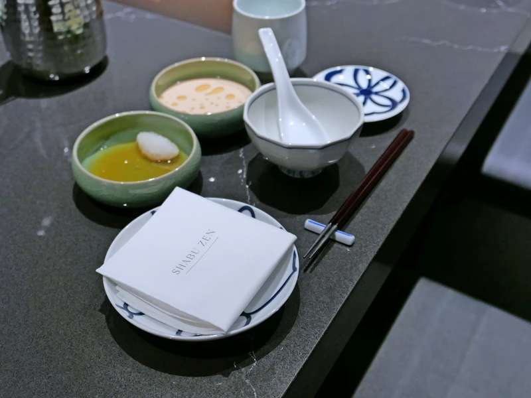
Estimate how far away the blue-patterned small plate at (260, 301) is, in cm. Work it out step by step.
Edge pixels: (103, 277), (298, 276)
Real size ≈ 16.0 cm
Size in the image = √((298 − 103)² + (277 − 276)²) = 195 px
Focal length ≈ 550 px
Depth = focal length × real size / size in the image = 550 × 16.0 / 195 = 45.1 cm
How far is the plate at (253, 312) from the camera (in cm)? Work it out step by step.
Edge pixels: (102, 278), (297, 276)
Real size ≈ 16.0 cm
Size in the image = √((297 − 102)² + (278 − 276)²) = 195 px
Depth = focal length × real size / size in the image = 550 × 16.0 / 195 = 45.1 cm
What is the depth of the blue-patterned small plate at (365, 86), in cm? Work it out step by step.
Edge pixels: (313, 77), (409, 99)
Real size ≈ 11.8 cm
Size in the image = √((409 − 313)² + (99 − 77)²) = 98 px
Depth = focal length × real size / size in the image = 550 × 11.8 / 98 = 66.2 cm
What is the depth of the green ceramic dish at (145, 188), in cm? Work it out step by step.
Edge pixels: (71, 157), (201, 157)
Real size ≈ 12.9 cm
Size in the image = 201 − 71 = 130 px
Depth = focal length × real size / size in the image = 550 × 12.9 / 130 = 54.6 cm
